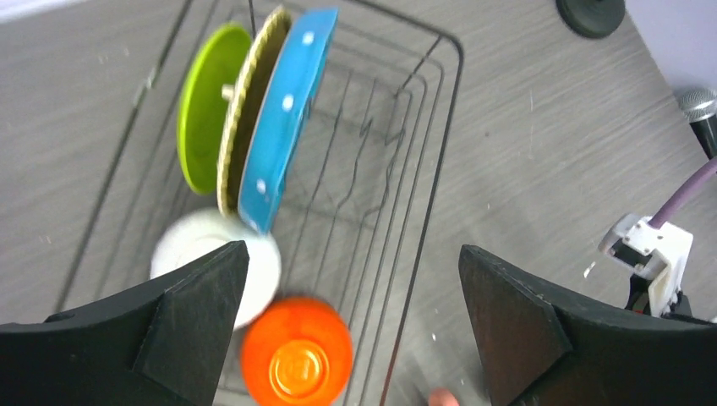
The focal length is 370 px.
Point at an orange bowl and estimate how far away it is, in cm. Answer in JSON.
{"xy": [297, 350], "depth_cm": 31.1}
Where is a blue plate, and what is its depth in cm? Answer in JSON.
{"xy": [302, 58], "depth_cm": 22.7}
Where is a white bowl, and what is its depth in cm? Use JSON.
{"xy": [202, 230], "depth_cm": 31.0}
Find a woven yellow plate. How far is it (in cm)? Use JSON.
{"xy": [247, 93], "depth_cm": 23.5}
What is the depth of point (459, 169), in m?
0.460
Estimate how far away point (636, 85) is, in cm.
54.3
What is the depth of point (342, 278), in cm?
40.9
